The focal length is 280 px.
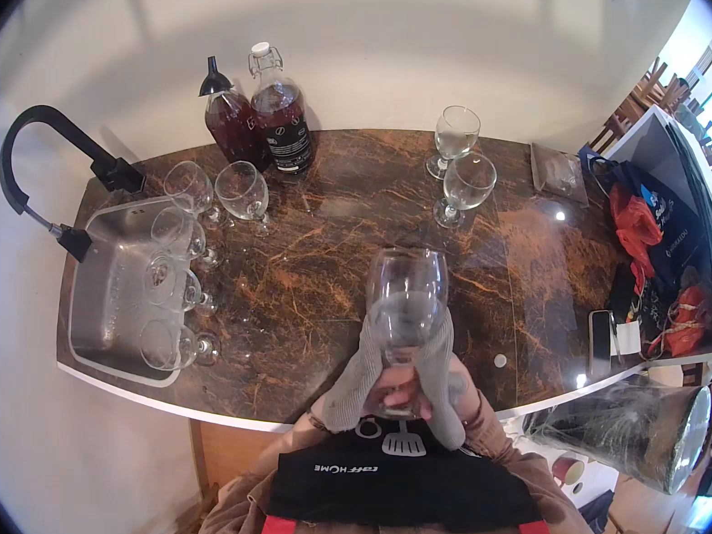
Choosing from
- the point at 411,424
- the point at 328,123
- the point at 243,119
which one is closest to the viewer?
the point at 411,424

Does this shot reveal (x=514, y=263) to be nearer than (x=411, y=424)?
No

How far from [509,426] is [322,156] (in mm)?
862

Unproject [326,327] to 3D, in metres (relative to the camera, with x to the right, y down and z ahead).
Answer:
(-0.050, 0.102, 0.463)

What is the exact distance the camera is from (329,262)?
493 mm

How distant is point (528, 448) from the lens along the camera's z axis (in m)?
0.574

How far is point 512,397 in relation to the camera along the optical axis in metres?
0.420

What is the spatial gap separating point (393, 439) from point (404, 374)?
3.97 inches

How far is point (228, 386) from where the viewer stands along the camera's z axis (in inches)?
17.01

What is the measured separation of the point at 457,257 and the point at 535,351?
0.245 metres

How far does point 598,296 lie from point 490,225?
0.328 m

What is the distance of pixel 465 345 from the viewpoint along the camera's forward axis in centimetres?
45.1

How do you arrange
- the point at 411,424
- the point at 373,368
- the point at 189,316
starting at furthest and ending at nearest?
the point at 189,316
the point at 411,424
the point at 373,368

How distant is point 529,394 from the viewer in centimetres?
41.8

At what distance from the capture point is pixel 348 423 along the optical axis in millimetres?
229

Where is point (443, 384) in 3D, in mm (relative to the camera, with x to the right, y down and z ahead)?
(75, 101, 219)

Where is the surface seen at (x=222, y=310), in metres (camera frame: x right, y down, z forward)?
(-0.246, 0.079, 0.470)

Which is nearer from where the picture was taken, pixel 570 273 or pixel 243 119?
pixel 243 119

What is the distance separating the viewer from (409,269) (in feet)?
0.921

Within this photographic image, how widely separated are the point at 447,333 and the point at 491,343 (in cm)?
27.2

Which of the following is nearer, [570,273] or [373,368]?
[373,368]

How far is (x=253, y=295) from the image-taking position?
18.86 inches

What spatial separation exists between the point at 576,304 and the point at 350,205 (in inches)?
20.59
